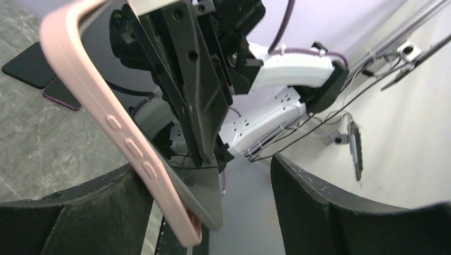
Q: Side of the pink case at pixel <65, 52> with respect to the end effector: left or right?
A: left
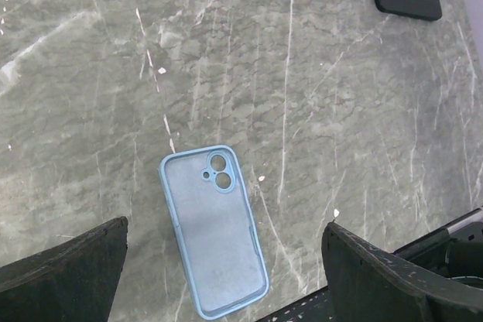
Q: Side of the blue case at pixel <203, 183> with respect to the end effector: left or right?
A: left
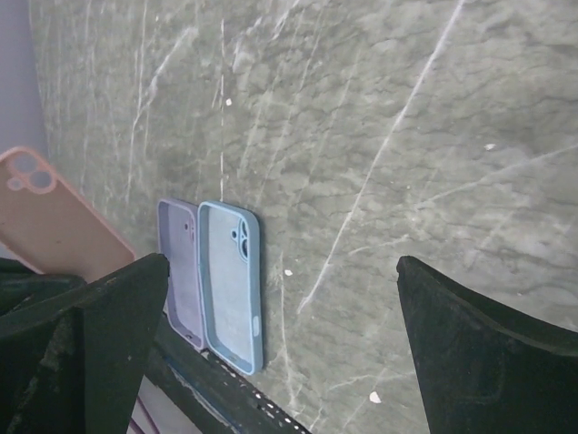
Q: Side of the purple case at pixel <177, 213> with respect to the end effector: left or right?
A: left
